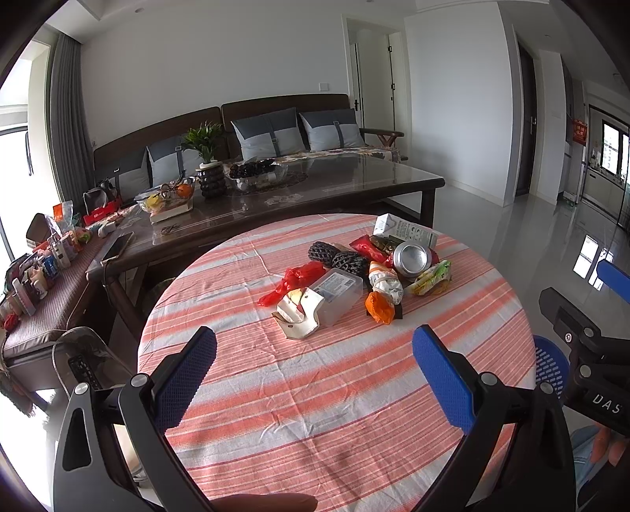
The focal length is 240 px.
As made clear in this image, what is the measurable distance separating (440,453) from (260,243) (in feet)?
1.725

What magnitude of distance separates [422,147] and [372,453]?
325.7cm

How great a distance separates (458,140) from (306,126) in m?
1.698

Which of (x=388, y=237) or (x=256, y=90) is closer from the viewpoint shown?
(x=388, y=237)

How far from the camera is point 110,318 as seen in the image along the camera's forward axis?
0.822 meters

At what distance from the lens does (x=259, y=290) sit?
410mm

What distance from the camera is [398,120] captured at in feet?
8.920

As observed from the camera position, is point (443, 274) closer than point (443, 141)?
Yes

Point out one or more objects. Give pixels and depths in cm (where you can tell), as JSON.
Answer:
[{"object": "round table", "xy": [354, 394], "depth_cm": 23.8}, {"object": "long dark table", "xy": [354, 189], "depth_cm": 74.6}, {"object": "wadded white wrapper", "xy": [386, 282], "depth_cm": 33.1}, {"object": "red wrapper", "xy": [366, 248]}, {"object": "orange scrap", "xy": [380, 309], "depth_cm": 30.5}, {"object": "yellow-green snack packet", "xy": [431, 276], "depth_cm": 34.0}]

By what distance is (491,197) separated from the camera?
2004 millimetres

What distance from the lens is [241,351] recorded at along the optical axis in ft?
0.985

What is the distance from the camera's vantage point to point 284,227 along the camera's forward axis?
2.017 feet

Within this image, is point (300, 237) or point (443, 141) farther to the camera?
point (443, 141)

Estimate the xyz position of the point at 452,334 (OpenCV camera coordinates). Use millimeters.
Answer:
(194, 100, 289)

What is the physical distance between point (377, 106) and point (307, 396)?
369.0 centimetres

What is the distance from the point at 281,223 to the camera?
643 millimetres

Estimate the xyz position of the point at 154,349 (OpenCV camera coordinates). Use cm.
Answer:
(-24.9, 13.3, 29.9)

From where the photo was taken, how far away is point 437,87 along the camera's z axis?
1.968m
